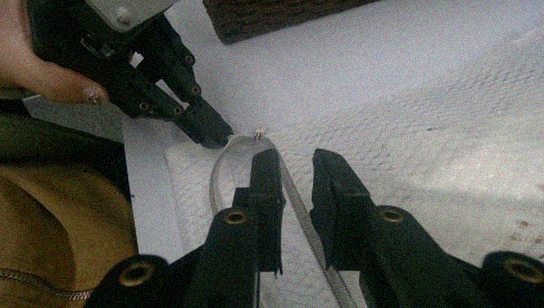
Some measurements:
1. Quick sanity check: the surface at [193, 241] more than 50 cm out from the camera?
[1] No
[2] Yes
1
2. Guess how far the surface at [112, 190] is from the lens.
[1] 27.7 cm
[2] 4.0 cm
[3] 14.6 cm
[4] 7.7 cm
1
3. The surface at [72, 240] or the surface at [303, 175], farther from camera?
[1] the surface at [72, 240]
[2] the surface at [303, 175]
1
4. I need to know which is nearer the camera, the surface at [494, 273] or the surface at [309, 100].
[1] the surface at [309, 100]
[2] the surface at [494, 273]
2
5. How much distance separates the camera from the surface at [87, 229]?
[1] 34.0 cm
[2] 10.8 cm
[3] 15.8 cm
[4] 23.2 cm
4
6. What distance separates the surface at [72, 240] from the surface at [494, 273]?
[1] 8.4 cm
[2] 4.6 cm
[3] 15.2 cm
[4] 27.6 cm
4
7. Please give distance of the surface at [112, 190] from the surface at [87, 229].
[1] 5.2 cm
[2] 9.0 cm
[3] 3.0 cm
1
